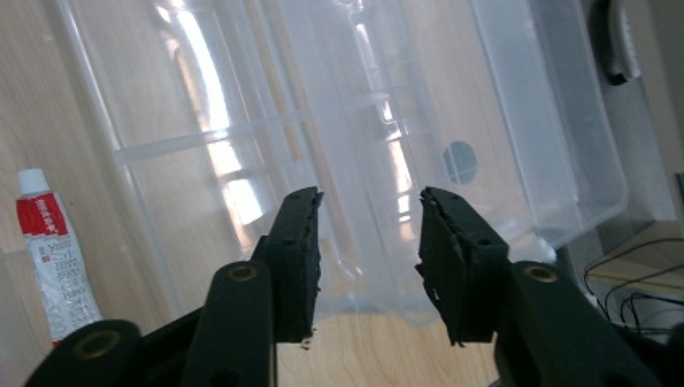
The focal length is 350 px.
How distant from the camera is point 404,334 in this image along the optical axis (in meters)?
0.356

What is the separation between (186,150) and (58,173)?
3.42 inches

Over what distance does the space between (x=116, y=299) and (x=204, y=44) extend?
0.216 metres

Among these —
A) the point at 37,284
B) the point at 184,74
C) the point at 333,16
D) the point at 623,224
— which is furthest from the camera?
the point at 623,224

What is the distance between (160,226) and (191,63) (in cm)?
13.7

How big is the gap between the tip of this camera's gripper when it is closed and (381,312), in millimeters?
262

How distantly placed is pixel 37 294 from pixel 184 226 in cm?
10.3

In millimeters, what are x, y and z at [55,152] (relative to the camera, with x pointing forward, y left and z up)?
(251, 206, 29)

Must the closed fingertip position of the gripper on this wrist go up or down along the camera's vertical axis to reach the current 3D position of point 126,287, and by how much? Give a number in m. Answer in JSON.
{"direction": "down", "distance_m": 0.065}

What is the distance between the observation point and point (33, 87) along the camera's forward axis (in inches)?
9.77

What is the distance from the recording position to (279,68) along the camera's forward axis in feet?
1.062

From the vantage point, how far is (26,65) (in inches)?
9.75

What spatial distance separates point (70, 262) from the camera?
0.242m

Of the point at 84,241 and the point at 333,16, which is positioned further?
the point at 333,16

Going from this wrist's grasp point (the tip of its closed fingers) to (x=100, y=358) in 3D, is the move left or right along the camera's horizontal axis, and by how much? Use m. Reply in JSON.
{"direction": "left", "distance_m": 0.044}

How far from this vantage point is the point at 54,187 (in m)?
0.248

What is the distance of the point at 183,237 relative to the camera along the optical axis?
28.0 centimetres

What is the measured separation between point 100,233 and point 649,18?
4.759 feet

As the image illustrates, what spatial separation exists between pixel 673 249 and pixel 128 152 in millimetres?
1604

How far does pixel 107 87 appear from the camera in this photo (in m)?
0.266

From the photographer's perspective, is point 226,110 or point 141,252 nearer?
point 141,252

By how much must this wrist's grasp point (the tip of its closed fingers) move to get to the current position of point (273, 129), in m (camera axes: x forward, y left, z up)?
(0.205, 0.070, 0.064)

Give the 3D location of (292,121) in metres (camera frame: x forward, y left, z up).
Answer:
(0.325, 0.045, 0.066)

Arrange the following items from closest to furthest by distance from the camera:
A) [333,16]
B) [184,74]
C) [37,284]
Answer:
[37,284]
[184,74]
[333,16]

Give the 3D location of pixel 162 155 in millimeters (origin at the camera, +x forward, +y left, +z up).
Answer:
(279, 143, 30)

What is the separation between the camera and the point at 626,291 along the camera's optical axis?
1283mm
